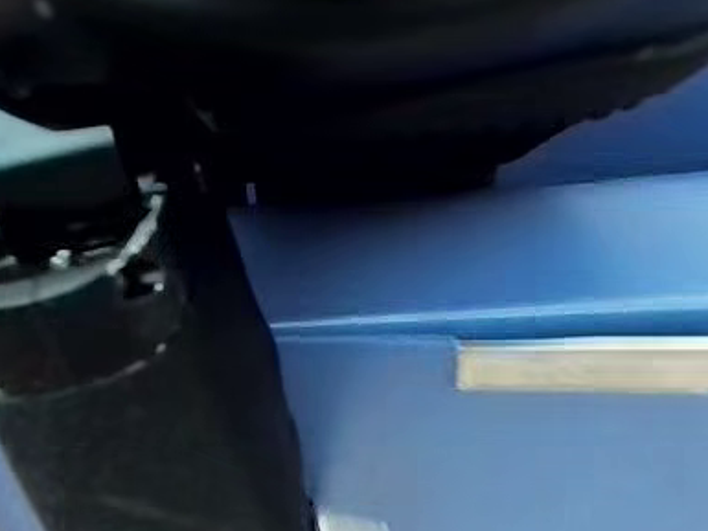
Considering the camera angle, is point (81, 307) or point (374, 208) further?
point (374, 208)

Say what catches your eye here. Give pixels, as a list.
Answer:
- blue folder (593, 502)

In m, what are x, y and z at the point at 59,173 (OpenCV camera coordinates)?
(-0.031, -0.010, 0.057)

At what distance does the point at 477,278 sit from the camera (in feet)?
0.271

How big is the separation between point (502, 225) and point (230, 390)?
0.162ft

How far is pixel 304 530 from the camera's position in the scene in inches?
3.39

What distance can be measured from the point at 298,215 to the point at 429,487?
0.180 feet

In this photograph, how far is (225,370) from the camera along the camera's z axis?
0.223 ft

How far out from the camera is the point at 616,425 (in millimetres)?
89

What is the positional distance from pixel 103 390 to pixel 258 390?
2.1 cm

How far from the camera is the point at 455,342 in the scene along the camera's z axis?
7.9cm

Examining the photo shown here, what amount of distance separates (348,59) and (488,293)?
3.9 centimetres

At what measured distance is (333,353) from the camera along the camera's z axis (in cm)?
8.1

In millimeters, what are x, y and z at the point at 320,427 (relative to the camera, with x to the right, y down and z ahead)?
(-5, 27, 89)

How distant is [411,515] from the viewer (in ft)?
0.343

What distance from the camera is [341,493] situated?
0.318 feet
